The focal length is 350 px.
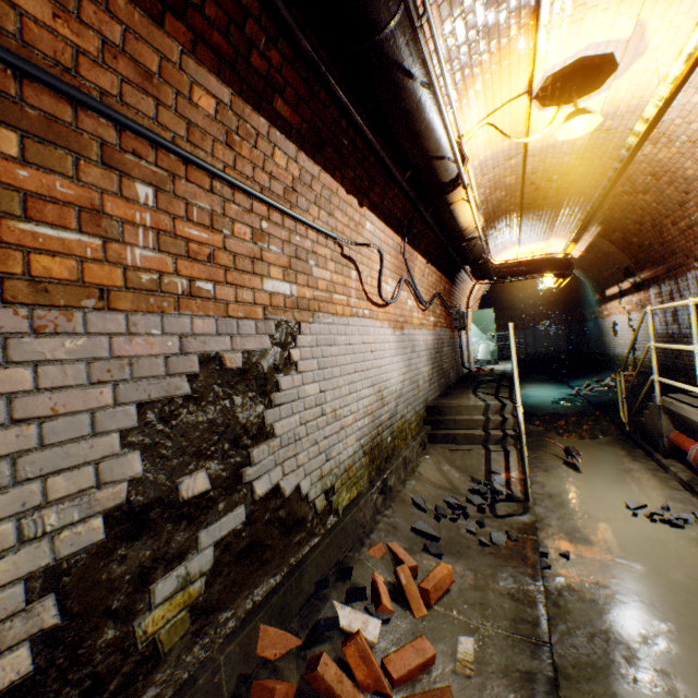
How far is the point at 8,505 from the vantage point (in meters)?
1.05

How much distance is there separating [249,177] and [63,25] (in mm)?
958

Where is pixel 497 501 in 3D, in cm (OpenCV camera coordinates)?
(170, 174, 398)

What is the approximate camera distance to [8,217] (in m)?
1.09

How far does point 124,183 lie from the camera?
1419mm

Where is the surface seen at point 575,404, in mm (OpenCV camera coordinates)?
(6160, 1499, 9500)

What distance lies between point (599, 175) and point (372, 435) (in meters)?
6.38

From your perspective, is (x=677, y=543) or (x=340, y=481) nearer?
(x=340, y=481)

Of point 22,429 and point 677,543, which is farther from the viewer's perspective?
point 677,543

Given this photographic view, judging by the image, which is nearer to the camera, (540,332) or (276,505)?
(276,505)

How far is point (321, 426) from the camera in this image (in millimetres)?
2748

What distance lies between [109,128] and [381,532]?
3.19m

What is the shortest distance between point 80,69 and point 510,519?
4499 mm

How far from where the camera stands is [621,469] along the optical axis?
493 centimetres

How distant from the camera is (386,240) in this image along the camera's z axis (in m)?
4.25

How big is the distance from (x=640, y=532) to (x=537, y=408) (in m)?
6.47

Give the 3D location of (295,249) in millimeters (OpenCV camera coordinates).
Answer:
(-392, -725, 2535)

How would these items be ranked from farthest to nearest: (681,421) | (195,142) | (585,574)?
(681,421)
(585,574)
(195,142)

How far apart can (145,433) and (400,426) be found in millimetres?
3561

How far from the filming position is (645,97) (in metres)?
4.21

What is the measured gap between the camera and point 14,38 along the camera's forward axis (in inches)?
43.0

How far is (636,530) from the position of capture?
3.44m

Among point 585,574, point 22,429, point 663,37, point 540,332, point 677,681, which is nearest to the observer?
point 22,429
